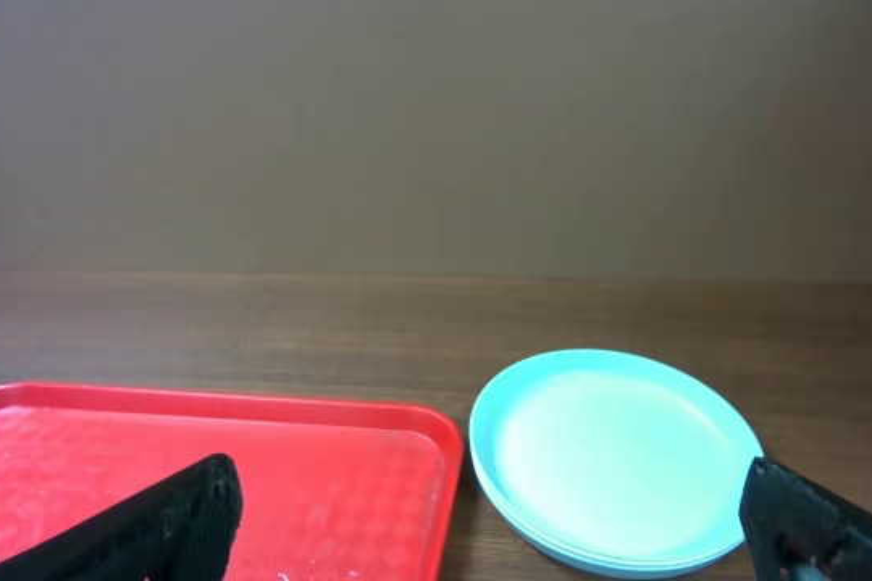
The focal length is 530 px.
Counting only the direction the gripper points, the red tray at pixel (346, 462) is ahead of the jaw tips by 203 mm.
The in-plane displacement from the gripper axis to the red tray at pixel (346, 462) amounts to 100 mm to the left and 185 mm down.
